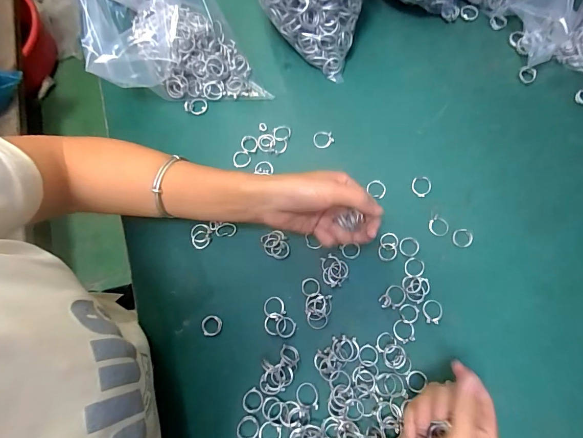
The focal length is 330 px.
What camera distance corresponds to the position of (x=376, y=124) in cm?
39.6

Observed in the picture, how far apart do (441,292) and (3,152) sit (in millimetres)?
407

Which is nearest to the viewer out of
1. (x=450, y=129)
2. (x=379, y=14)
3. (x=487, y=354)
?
(x=487, y=354)

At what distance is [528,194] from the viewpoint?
1.159 ft

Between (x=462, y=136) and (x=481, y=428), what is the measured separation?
0.301 meters

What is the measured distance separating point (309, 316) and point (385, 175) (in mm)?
182

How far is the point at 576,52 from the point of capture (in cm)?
38.8

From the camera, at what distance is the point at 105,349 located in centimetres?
23.0

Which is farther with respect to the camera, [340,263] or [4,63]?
[4,63]

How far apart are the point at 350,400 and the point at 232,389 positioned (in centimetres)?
11.6

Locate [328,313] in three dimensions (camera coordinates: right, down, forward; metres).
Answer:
(0.040, 0.099, 0.344)

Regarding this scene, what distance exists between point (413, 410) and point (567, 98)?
1.335ft

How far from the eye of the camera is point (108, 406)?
0.213m

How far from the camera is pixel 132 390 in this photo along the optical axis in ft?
0.784

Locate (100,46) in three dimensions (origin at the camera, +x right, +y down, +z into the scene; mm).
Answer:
(-207, -189, 382)

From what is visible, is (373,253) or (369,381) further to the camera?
(373,253)

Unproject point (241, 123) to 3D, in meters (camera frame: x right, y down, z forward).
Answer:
(-0.060, -0.119, 0.417)

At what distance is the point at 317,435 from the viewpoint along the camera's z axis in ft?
1.020

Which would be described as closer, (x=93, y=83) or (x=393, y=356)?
(x=393, y=356)

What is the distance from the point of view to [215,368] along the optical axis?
1.130 ft

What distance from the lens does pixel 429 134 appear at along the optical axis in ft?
1.263

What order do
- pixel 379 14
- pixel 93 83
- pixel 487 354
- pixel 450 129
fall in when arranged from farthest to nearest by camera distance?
pixel 93 83 → pixel 379 14 → pixel 450 129 → pixel 487 354

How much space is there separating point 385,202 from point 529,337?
0.664 feet
